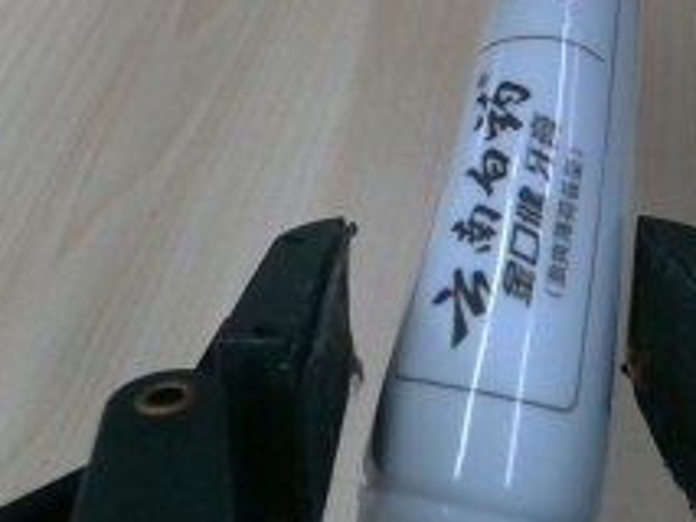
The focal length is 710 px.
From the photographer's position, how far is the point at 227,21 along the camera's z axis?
0.819 feet

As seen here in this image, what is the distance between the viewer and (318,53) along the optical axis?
0.232m

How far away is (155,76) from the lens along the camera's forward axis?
0.243 m

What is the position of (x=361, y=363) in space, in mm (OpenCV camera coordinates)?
(4, 25, 178)

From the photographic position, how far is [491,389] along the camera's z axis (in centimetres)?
8.6

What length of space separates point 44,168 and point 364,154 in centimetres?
10.3

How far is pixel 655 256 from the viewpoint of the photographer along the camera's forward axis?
0.281 feet

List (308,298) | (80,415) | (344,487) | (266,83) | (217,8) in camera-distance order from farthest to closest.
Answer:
(217,8) > (266,83) > (80,415) > (344,487) > (308,298)

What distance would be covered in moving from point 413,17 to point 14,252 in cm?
14.2

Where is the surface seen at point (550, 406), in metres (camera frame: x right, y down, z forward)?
(0.025, 0.018, 0.085)

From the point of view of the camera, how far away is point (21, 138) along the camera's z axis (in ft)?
0.797

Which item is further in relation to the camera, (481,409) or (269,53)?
(269,53)

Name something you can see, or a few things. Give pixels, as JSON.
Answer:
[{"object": "tube", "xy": [524, 158]}]

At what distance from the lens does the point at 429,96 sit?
21.4cm

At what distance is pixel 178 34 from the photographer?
25.2cm

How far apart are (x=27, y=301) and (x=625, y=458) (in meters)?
0.164

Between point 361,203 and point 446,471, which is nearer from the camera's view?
point 446,471

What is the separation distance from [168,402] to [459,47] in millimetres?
178
